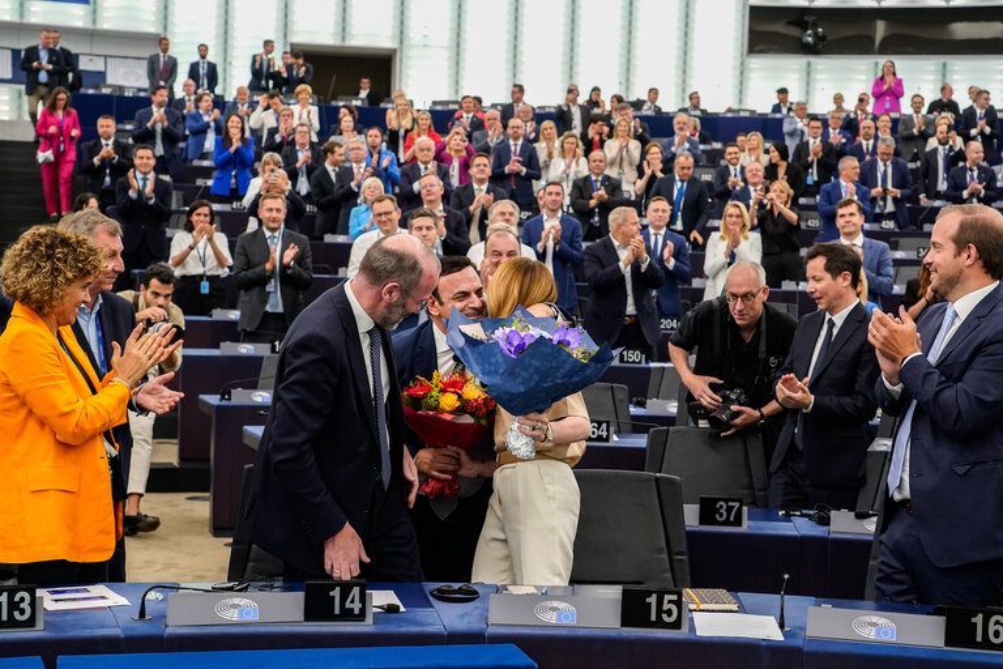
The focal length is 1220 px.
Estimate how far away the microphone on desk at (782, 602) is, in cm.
268.5
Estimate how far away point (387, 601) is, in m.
2.78
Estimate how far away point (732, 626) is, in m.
2.68
